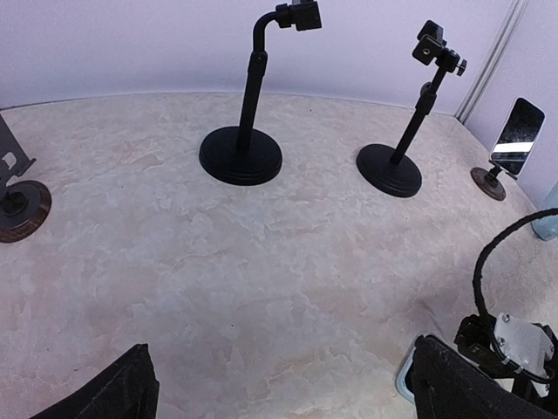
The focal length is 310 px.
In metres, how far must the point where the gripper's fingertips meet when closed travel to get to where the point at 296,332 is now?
0.183

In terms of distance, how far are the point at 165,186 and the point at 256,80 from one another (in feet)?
0.534

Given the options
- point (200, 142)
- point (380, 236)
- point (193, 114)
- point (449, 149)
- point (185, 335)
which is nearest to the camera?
point (185, 335)

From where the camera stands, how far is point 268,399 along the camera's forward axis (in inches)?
8.62

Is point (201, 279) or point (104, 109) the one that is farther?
point (104, 109)

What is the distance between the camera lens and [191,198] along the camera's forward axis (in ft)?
1.139

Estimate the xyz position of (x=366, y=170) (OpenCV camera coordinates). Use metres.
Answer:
(0.127, -0.058, 0.439)

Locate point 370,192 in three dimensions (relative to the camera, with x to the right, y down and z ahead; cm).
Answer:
(12.7, -2.5, 42.4)

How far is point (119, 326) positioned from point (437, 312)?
329mm

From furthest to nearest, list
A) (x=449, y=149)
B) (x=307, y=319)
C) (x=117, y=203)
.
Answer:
(x=449, y=149)
(x=117, y=203)
(x=307, y=319)

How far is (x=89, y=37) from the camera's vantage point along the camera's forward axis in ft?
1.291

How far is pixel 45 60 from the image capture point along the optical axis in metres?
0.388

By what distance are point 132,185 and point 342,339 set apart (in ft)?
0.943

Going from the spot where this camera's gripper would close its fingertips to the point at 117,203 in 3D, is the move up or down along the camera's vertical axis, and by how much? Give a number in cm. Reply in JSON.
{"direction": "up", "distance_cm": 5.8}

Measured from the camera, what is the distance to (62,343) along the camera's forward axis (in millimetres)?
203

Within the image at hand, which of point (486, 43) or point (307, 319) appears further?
point (486, 43)

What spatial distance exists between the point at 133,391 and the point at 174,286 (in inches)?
7.83

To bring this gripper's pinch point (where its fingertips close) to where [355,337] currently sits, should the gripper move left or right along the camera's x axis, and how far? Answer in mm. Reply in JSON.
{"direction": "right", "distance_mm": 71}

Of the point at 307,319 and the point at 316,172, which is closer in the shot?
the point at 307,319

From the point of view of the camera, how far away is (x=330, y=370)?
24.6 cm

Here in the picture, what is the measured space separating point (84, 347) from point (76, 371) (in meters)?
0.023

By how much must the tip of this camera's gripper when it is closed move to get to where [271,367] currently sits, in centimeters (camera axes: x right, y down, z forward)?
(-0.8, 8.2, 14.5)

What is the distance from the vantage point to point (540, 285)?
1.233 ft

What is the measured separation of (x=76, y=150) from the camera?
358 millimetres

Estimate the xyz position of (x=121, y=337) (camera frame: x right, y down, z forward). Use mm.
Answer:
(-135, 109, 225)

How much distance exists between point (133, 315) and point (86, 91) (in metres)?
0.448

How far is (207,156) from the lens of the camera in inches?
15.02
